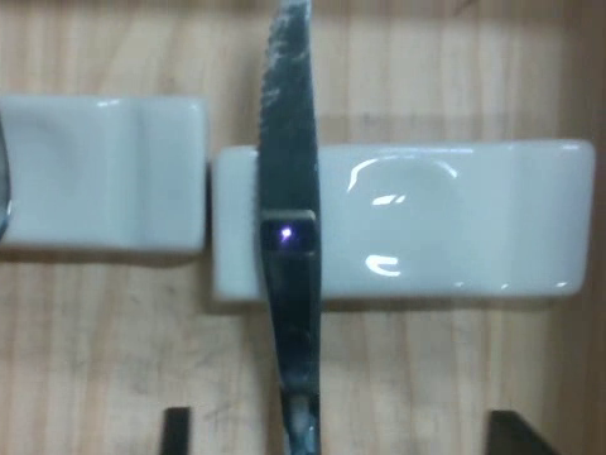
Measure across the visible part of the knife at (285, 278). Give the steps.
Real size ≈ 1.7 cm
Opposite edges: (263, 279), (319, 278)
Size in the image = √((319 - 263)² + (279 - 278)²) = 56 px
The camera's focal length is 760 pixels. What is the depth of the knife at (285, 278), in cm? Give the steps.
Depth = focal length × real size / size in the image = 760 × 1.7 / 56 = 23.1 cm
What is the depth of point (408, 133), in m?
0.249
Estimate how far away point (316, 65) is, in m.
0.250
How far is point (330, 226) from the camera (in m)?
0.231
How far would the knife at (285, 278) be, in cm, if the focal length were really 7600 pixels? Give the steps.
Depth = focal length × real size / size in the image = 7600 × 1.7 / 56 = 230.7 cm
